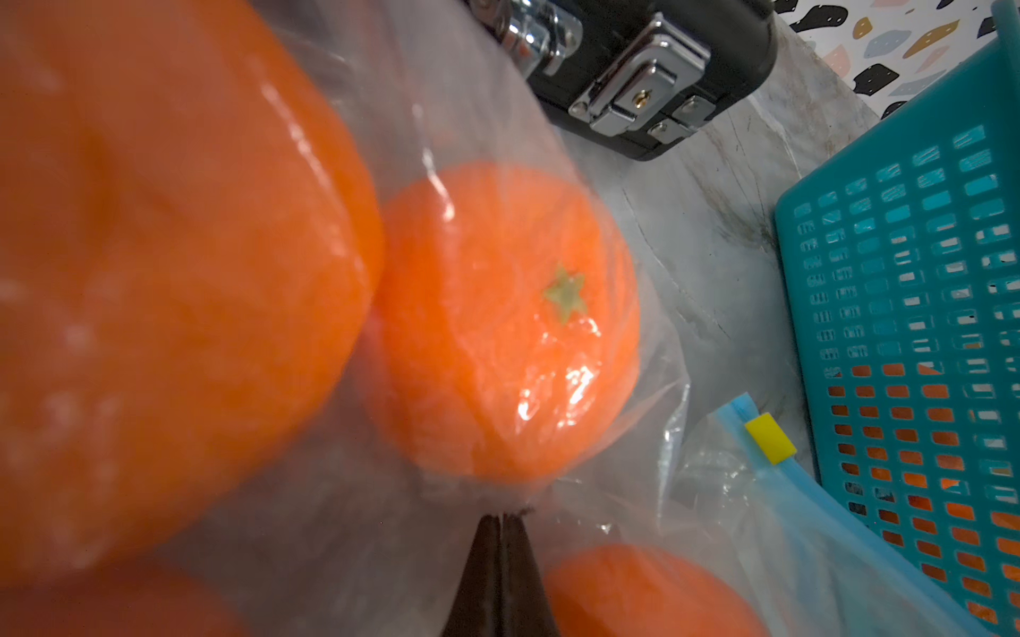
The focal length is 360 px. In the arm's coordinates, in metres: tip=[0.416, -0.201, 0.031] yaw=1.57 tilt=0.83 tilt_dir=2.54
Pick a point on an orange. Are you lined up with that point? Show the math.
Orange: pixel (193, 226)
Where the gripper would land if it went straight down: (476, 517)
Gap right in the image: about -0.066 m
Gap up in the image: about 0.054 m
Image right, in the arm's axes = (cos(yaw), sin(yaw)) = (cos(1.57), sin(1.57)) = (0.001, 1.000)
Image up, in the arm's axes = (-sin(yaw), cos(yaw)) = (-1.000, 0.001)
Move = gap right * image right + gap up * image up = -0.066 * (0.001, 1.000) + 0.054 * (-1.000, 0.001) = (-0.054, -0.066) m
Goal = tip + move = (0.416, -0.201) + (-0.054, -0.066) = (0.362, -0.267) m
Length of the move = sqrt((-0.054)^2 + (-0.066)^2) = 0.085 m
Lined up (within 0.02 m)? 0.085 >= 0.02, so no
